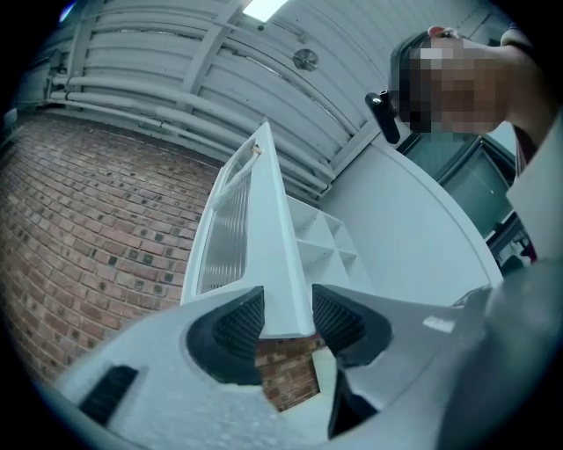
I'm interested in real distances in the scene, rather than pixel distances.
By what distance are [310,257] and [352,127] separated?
1719 millimetres

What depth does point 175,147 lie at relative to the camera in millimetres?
899

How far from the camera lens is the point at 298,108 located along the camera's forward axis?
1181 mm

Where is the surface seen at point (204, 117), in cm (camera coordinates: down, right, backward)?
(-99.1, -74.6, -92.4)

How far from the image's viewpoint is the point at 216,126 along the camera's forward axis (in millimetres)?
898

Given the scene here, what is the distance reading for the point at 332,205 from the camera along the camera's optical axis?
1.685 m

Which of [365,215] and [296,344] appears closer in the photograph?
[296,344]

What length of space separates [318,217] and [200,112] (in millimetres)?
1430

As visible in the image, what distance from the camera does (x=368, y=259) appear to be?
112.4 centimetres

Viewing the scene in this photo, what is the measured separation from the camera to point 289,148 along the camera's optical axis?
1151mm

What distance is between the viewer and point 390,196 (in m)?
1.076

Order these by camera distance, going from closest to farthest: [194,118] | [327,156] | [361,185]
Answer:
[194,118] → [361,185] → [327,156]

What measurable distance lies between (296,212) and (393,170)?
1.146 metres

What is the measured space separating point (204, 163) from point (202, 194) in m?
0.411

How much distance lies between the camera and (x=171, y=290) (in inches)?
16.09

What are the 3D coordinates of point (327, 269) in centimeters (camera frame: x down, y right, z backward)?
(27.8, 25.8, -74.8)

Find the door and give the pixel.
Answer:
[263, 228]

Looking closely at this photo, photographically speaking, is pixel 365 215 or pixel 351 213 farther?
pixel 351 213
